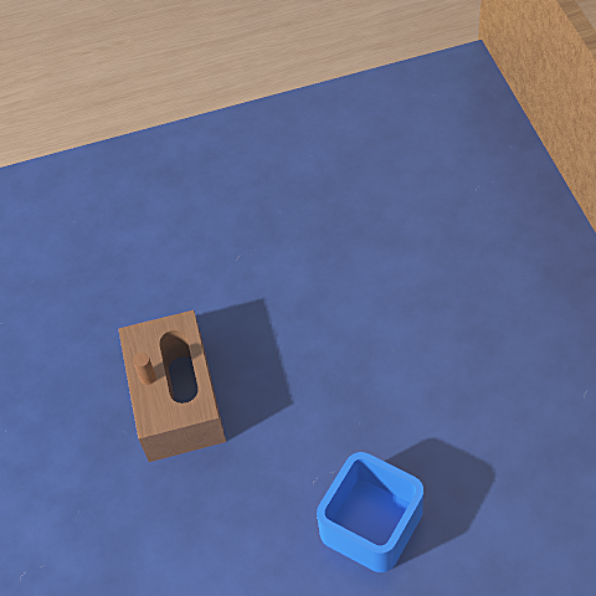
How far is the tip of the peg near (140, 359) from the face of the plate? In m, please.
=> About 0.039 m
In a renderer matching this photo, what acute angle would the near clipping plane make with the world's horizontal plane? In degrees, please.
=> About 34 degrees
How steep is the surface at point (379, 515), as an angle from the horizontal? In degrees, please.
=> About 0 degrees
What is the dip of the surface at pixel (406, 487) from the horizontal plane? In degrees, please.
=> About 89 degrees
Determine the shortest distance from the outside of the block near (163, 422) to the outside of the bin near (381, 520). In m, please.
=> About 0.143 m
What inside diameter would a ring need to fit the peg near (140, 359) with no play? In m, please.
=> About 0.018 m
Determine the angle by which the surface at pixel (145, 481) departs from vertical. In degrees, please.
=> About 90 degrees
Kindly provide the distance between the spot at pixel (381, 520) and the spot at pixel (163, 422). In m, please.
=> About 0.254 m
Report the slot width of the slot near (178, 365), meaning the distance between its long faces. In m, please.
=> About 0.031 m
